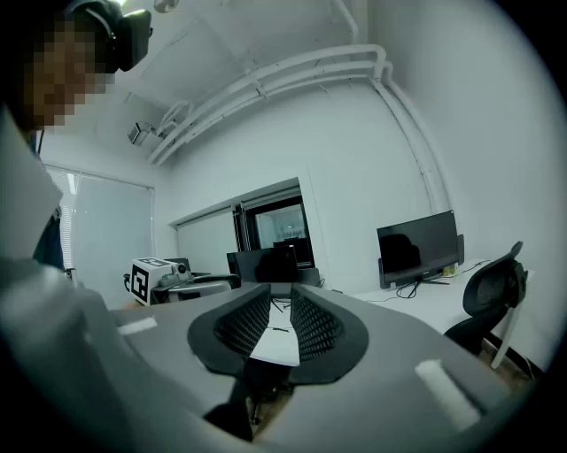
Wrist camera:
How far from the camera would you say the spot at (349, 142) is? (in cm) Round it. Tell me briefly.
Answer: That's 103cm.
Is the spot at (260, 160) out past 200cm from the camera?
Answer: no
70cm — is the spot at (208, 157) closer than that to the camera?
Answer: no
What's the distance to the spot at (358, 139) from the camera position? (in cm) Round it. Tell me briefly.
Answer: Depth: 100cm.
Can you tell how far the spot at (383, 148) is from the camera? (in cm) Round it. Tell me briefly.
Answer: The depth is 93cm.
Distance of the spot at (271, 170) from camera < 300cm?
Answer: yes
